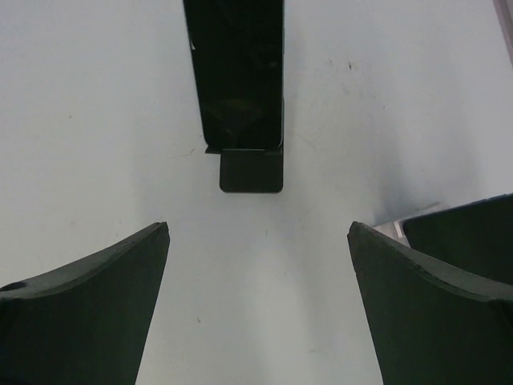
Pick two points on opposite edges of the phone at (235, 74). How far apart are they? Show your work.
Actual span ≈ 7.0 cm
Edge pixels: (195, 74), (282, 74)
Span in the image = 282 − 195 = 87 px
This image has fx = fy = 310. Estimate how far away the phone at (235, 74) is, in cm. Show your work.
Depth = focal length × actual span / span in the image = 310 × 7.0 / 87 = 24.9 cm
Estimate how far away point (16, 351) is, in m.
0.060
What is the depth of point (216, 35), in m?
0.230
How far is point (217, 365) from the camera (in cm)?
32.9
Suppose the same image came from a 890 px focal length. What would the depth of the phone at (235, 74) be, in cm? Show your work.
Depth = focal length × actual span / span in the image = 890 × 7.0 / 87 = 71.6 cm
